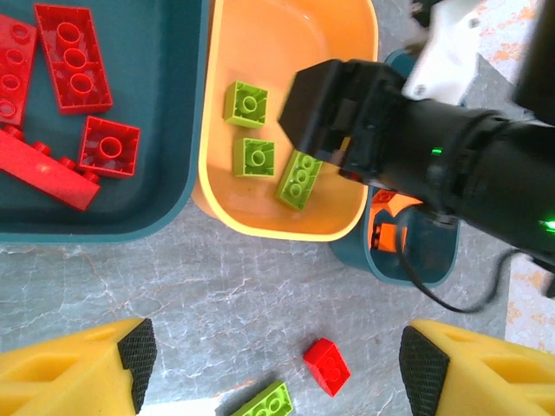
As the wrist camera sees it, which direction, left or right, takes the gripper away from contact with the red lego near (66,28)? Right.
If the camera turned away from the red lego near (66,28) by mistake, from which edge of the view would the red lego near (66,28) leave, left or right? Left.
